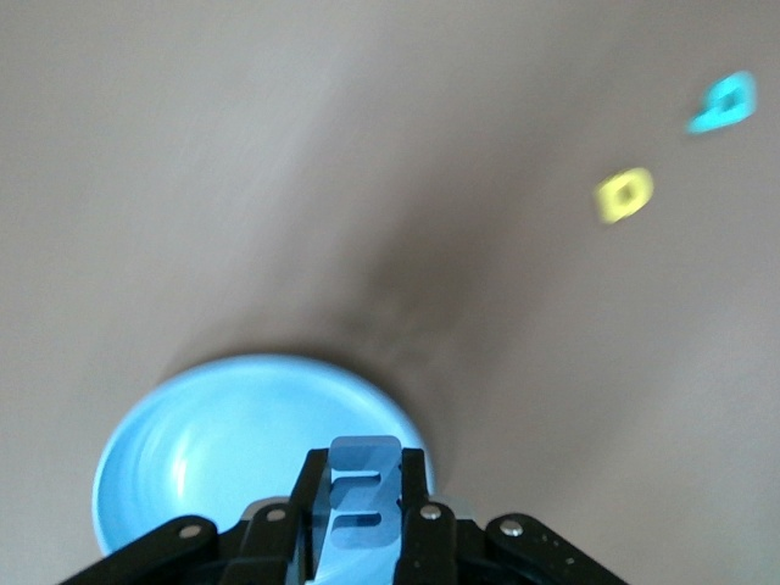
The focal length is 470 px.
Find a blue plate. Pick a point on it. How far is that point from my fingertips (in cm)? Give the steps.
Where the fingertips would meet: at (364, 476), depth: about 16.4 cm
Blue plate: at (217, 441), depth: about 28.7 cm
Forward = object depth - fingertip depth = 28.7 - 16.4 = 12.3 cm
Right of the fingertips: about -9.7 cm
Down from the fingertips: about 2.5 cm
Distance = sqrt(forward^2 + right^2 + down^2) = sqrt(12.3^2 + (-9.7)^2 + 2.5^2) = 15.9 cm
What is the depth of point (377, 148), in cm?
25.6
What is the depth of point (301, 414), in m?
0.286
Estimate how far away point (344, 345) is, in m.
0.284
